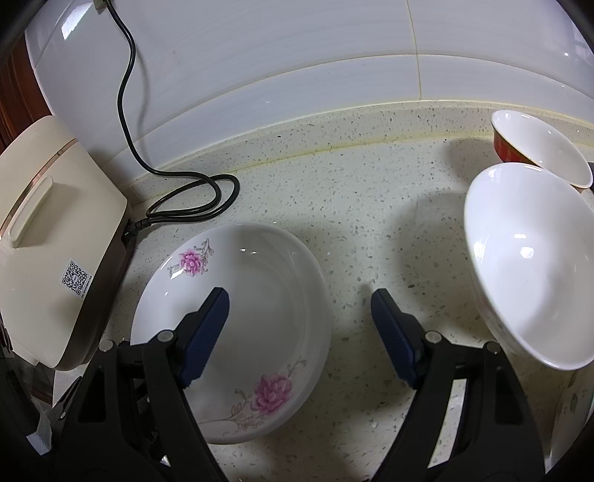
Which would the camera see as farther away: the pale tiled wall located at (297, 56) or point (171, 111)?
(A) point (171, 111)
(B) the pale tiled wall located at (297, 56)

(A) point (171, 111)

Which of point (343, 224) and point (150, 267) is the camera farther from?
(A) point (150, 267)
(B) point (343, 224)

(A) point (150, 267)

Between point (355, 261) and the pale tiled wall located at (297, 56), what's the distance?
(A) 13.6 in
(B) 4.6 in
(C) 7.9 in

(C) 7.9 in

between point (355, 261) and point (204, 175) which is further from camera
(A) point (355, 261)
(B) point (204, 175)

(B) point (204, 175)

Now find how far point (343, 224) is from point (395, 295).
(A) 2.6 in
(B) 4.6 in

(A) 2.6 in

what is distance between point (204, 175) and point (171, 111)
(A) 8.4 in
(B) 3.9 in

(B) 3.9 in

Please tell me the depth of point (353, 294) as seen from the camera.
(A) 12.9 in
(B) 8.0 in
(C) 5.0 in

(C) 5.0 in

